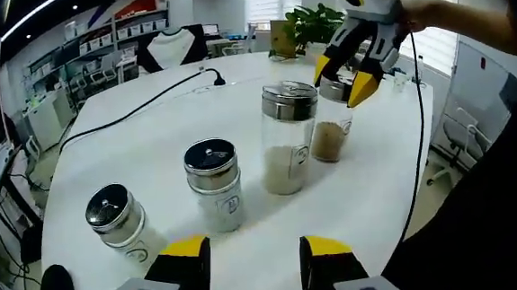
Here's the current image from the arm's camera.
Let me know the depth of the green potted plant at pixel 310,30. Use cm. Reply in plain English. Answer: The green potted plant at pixel 310,30 appears at a camera distance of 79.8 cm.
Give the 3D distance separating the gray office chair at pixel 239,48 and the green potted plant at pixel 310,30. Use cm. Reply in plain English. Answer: The direct distance between the gray office chair at pixel 239,48 and the green potted plant at pixel 310,30 works out to 204.8 cm.
